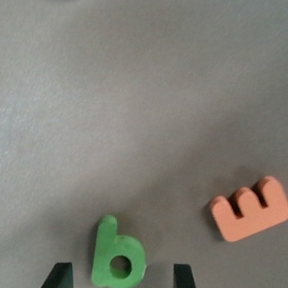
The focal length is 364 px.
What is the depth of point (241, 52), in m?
0.152
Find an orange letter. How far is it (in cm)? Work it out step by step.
Position in the image: (250, 208)
Endpoints: (215, 223), (285, 195)
Span in the image = √((285 − 215)² + (223 − 195)²) = 75 px
Real span ≈ 3.3 cm
Distance = focal length × real span ÷ span in the image = 364 × 3.3 ÷ 75 = 16.0 cm
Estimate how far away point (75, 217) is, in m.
0.167
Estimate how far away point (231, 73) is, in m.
0.153
